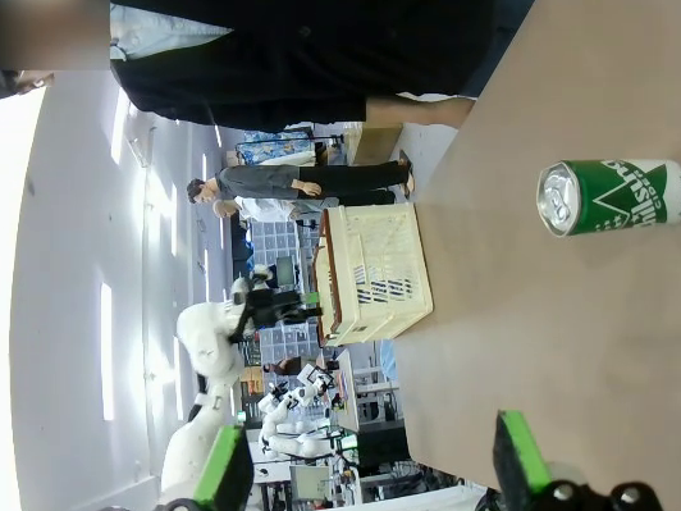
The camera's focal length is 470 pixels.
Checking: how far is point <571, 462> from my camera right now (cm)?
51.0 cm
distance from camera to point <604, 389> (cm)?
44.4 cm
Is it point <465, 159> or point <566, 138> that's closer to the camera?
point <566, 138>
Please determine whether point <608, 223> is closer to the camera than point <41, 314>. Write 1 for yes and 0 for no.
1
